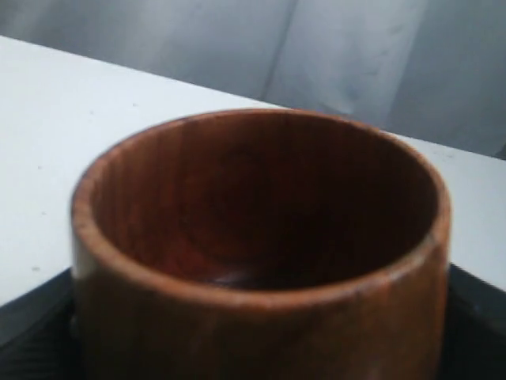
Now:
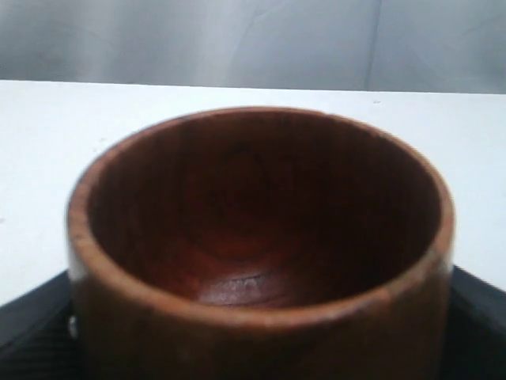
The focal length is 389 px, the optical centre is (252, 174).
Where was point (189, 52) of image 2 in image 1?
[127, 22]
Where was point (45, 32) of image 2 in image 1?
out of view
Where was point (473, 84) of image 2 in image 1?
[331, 98]
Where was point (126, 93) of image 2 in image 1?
[97, 76]
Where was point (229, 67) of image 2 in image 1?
[161, 42]
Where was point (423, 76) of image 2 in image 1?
[302, 84]
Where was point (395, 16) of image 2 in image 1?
[291, 38]
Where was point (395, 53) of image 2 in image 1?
[287, 63]
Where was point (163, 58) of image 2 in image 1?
[101, 20]
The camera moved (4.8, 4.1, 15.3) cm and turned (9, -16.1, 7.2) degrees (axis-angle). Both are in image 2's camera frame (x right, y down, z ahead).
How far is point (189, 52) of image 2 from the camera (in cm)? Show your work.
In image 1: (127, 22)
Lens distortion: small
Without the rotation = (127, 22) rotated by (-9, 16.1, -7.2) degrees = (231, 103)
Shift in y = 103 − 52 = 51 px
Pixels from centre = 103 − 174 = -71 px
Depth = (focal length × move down − pixels from centre × move ahead) / shift = (389 × 4.1 − (-71) × 15.3) / 51 = (1594.9 − (-1086.3)) / 51 = 2681.2 / 51 = 52.6 cm
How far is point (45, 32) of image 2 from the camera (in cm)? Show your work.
In image 1: out of view, so can't triangulate
Estimated depth ≈ 55.5 cm
